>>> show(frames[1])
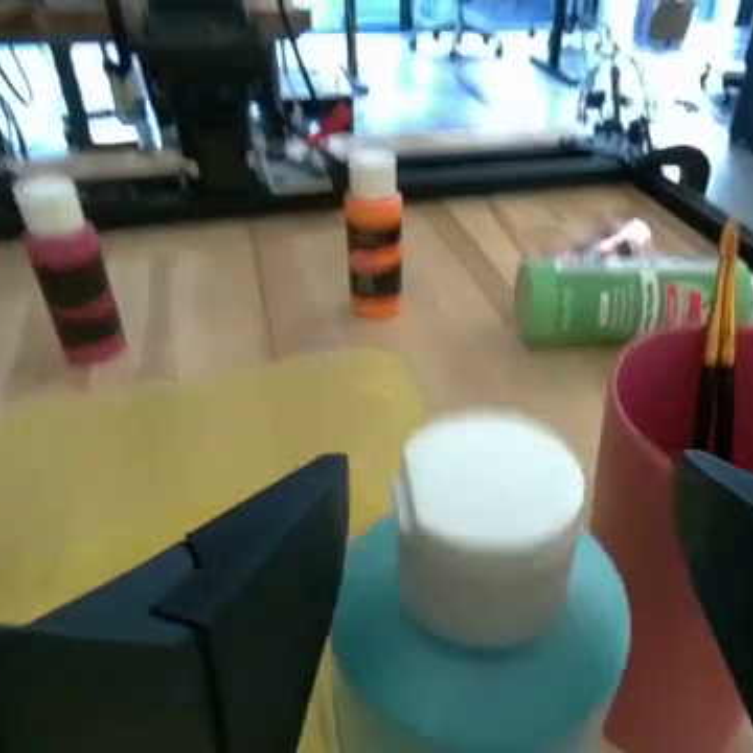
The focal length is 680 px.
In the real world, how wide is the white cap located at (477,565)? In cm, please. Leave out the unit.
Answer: 2.5
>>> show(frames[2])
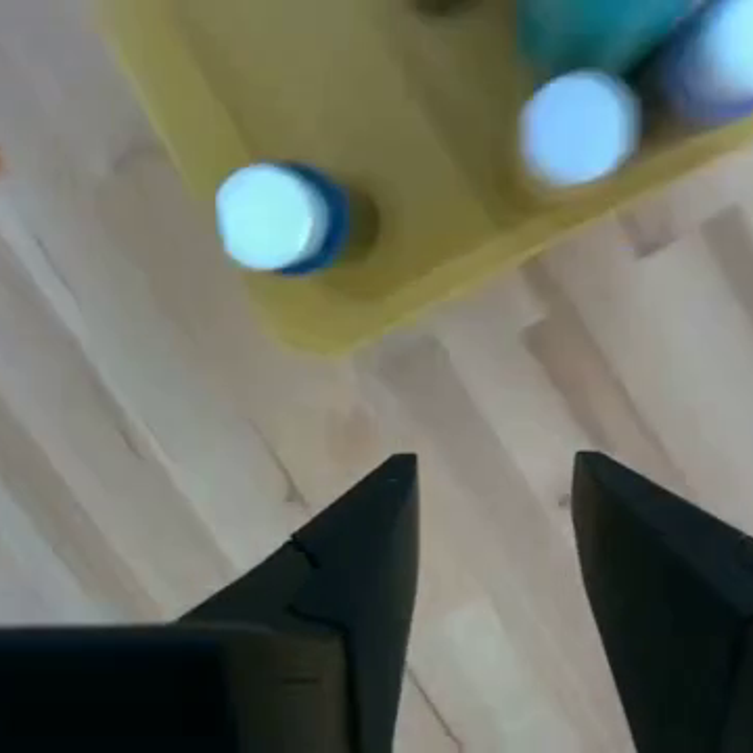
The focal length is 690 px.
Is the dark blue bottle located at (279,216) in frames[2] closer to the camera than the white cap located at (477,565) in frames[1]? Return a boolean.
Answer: false
